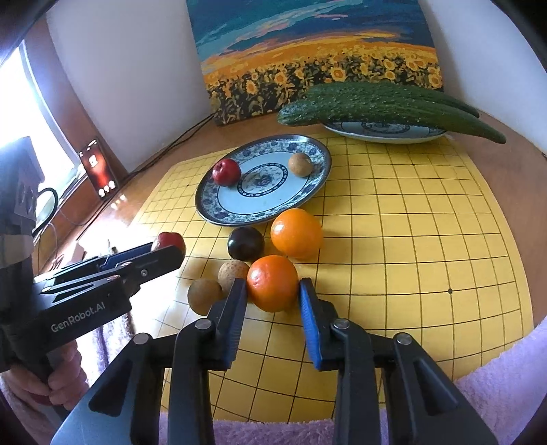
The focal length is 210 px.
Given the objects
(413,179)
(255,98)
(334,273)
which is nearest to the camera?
(334,273)

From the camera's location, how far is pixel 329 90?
261mm

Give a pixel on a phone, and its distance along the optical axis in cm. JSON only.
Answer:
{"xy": [99, 171], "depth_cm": 38.4}

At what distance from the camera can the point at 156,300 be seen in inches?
6.45

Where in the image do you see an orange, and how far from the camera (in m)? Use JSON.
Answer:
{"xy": [271, 282], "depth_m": 0.110}

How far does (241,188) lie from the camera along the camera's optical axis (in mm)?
219

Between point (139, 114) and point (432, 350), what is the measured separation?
25.77 inches

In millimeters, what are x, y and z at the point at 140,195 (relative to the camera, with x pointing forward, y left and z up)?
(334, 252, 65)

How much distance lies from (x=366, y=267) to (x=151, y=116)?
22.58 inches

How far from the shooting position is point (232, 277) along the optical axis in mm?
132

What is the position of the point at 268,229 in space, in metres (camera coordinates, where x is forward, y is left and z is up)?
(0.176, 0.004, 0.000)

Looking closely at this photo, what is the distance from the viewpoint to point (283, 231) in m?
0.135

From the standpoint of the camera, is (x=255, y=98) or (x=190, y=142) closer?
(x=255, y=98)

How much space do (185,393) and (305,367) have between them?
0.081 metres

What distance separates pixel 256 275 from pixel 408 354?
86 mm

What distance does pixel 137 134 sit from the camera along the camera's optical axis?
0.429 m

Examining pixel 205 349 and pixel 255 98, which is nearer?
pixel 205 349

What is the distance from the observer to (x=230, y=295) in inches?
3.89

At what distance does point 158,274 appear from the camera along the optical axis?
126 millimetres

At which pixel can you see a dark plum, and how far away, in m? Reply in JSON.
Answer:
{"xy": [245, 243], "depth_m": 0.144}

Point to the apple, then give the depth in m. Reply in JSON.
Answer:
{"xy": [168, 240], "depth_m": 0.151}
